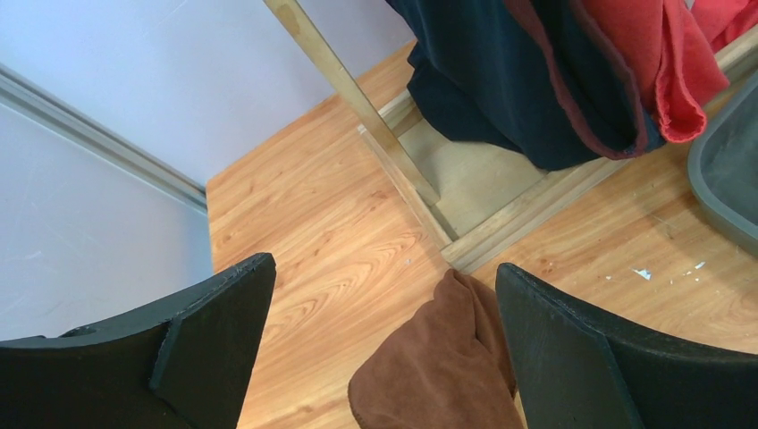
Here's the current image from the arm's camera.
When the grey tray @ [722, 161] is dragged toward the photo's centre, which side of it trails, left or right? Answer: Right.
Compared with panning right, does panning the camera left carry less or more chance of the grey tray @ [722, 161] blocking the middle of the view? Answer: Less.
